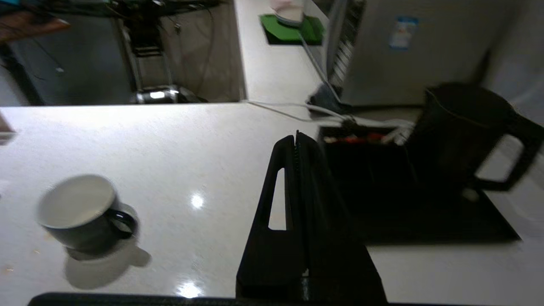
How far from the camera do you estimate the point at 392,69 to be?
0.63 metres

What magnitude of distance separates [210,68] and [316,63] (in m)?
1.18

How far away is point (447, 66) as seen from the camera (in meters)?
0.65

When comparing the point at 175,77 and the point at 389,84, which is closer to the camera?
the point at 389,84

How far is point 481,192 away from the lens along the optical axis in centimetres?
49.9

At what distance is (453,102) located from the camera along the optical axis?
41.3 cm

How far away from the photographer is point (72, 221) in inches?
13.34

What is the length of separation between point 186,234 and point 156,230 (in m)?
0.05

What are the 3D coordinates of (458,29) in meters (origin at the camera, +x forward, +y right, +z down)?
(0.593, 0.408, -0.276)

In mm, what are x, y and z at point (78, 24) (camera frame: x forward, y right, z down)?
(1467, -1071, -714)

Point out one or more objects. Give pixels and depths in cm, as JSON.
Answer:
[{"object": "black box", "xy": [364, 165], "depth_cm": 49.2}]

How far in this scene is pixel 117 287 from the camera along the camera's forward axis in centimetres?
36.8

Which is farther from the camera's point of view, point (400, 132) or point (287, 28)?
point (287, 28)

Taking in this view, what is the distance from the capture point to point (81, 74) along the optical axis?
5.399 ft

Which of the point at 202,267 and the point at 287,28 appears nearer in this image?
the point at 202,267

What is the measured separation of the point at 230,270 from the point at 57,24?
1.45m

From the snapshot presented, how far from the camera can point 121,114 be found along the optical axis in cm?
67.0

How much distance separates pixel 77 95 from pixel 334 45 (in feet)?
5.71
